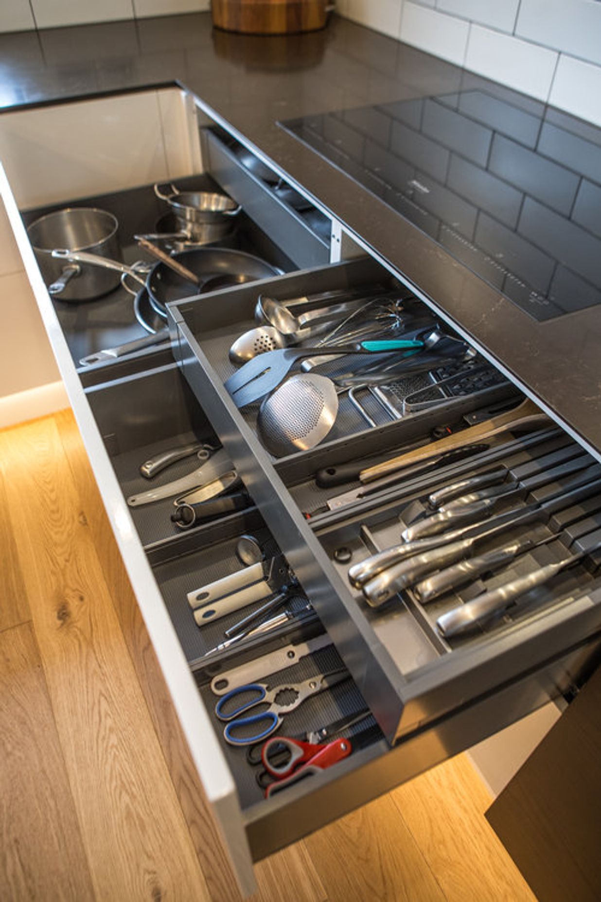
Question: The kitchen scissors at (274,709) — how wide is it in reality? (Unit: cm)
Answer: 6.4 centimeters

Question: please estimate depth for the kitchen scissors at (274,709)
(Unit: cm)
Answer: 119.8 centimeters

